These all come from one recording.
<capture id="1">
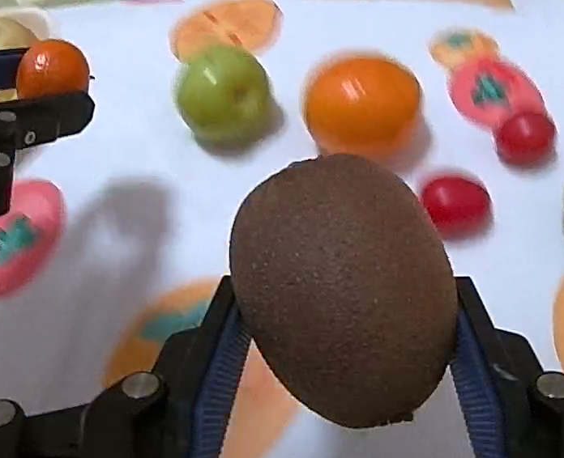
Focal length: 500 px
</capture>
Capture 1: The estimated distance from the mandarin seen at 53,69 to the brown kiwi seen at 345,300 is 159 mm.
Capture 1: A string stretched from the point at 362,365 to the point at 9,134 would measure 129 mm.
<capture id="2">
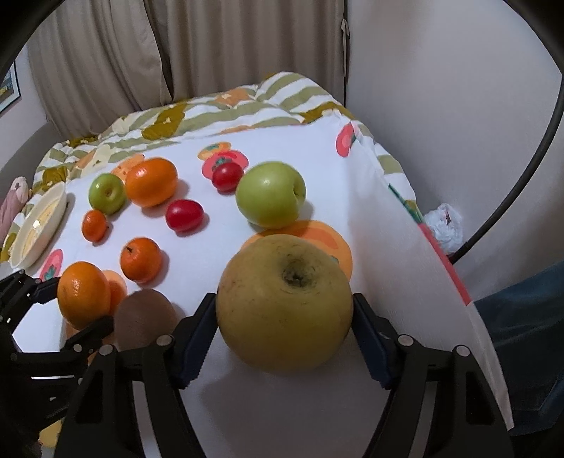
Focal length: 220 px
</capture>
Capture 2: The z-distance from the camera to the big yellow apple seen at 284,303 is 79 mm.
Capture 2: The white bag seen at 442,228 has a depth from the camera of 497 mm.
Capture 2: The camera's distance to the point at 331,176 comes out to 221 mm.
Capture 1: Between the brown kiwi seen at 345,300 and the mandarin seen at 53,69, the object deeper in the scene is the mandarin.
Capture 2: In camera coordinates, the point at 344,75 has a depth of 971 mm.
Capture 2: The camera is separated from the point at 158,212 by 207 mm.
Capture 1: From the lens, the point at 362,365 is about 92 mm away.
